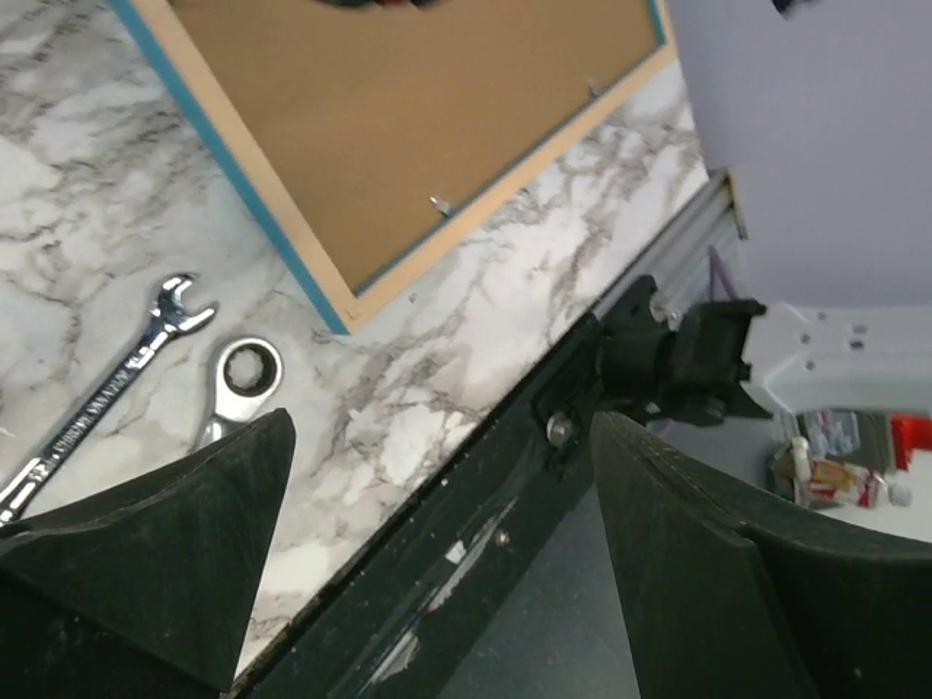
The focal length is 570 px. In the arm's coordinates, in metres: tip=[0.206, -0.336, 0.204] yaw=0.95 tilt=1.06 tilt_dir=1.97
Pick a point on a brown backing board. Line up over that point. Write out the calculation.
Brown backing board: at (380, 109)
Spot straight below the gripper: (214, 386)
Offset right in the image ≈ 0.095 m
Offset up in the image ≈ 0.158 m
Image right, in the arm's axes = (cos(yaw), sin(yaw)) = (cos(0.95), sin(0.95)) = (0.582, 0.813)
Image up, in the arm's axes = (-sin(yaw), cos(yaw)) = (-0.813, 0.582)
Move = offset right × image right + offset up × image up = 0.095 × (0.582, 0.813) + 0.158 × (-0.813, 0.582) = (-0.073, 0.169) m
Target = tip + move = (0.206, -0.336) + (-0.073, 0.169) = (0.133, -0.167) m
Distance to move = √((-0.073)² + 0.169²) = 0.184 m
Lined up before the move (within 0.02 m)? 0.184 ≥ 0.02, so no
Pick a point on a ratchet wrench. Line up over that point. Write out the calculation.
Ratchet wrench: at (169, 319)
Spot straight below the gripper: (214, 386)
Offset right in the image ≈ -0.017 m
Offset up in the image ≈ 0.033 m
Image right, in the arm's axes = (cos(yaw), sin(yaw)) = (cos(0.95), sin(0.95)) = (0.582, 0.813)
Image up, in the arm's axes = (-sin(yaw), cos(yaw)) = (-0.813, 0.582)
Move = offset right × image right + offset up × image up = -0.017 × (0.582, 0.813) + 0.033 × (-0.813, 0.582) = (-0.037, 0.005) m
Target = tip + move = (0.206, -0.336) + (-0.037, 0.005) = (0.169, -0.331) m
Distance to move = √((-0.037)² + 0.005²) = 0.037 m
Lined up before the move (within 0.02 m)? 0.037 ≥ 0.02, so no
